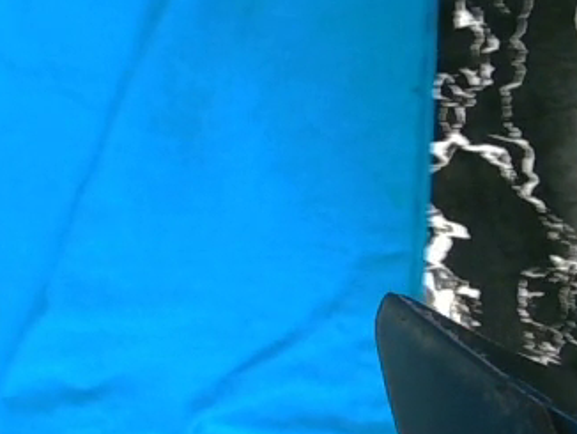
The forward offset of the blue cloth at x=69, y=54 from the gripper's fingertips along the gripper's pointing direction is 169 mm.
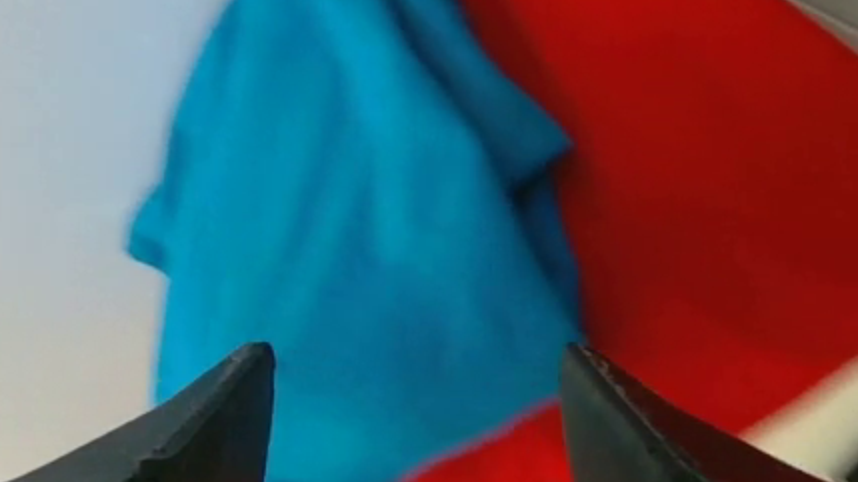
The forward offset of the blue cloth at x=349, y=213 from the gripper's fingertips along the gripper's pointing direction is 63 mm.
